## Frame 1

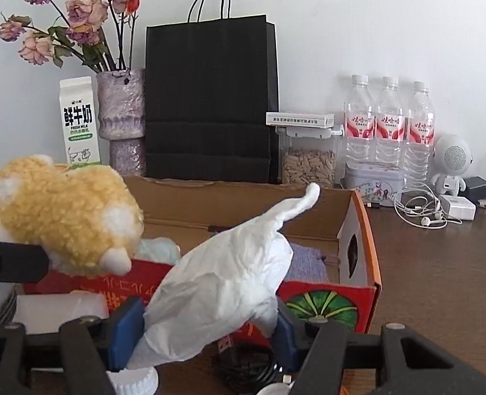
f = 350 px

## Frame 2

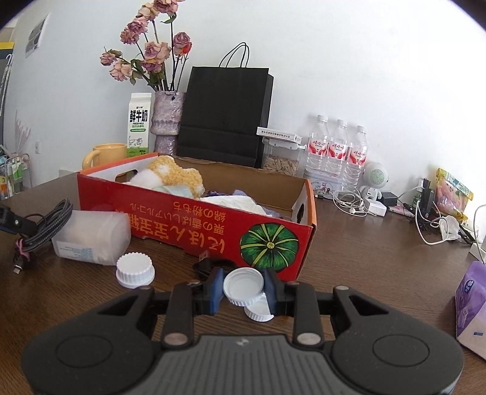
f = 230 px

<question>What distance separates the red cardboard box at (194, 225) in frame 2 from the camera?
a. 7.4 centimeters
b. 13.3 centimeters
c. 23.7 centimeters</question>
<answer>c</answer>
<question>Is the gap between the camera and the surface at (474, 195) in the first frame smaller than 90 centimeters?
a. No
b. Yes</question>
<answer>b</answer>
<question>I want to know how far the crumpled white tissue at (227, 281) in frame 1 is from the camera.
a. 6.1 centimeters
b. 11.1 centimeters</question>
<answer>b</answer>
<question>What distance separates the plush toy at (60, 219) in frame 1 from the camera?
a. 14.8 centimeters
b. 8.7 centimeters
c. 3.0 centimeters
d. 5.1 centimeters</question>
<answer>a</answer>
